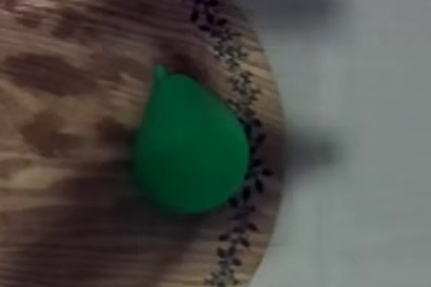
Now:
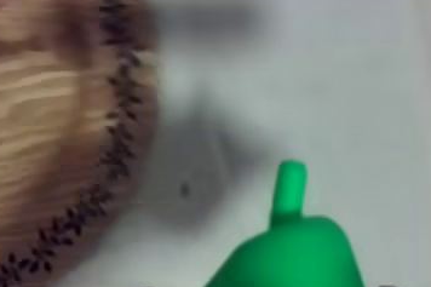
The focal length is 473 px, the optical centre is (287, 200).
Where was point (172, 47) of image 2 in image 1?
[301, 179]
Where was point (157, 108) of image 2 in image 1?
[272, 239]
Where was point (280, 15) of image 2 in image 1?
[412, 165]
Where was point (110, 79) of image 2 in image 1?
[232, 201]
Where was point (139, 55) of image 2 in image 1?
[268, 183]
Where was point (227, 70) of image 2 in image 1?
[348, 213]
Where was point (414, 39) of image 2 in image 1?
out of view
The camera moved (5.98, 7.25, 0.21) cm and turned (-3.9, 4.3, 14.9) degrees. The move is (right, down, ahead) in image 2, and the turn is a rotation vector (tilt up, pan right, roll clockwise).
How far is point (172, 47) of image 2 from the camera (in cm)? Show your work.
In image 1: (301, 179)
Lens distortion: too large to triangulate
Depth ≈ 30.9 cm
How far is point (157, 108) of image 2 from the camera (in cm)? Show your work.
In image 1: (272, 239)
Lens distortion: too large to triangulate
Depth ≈ 31.0 cm
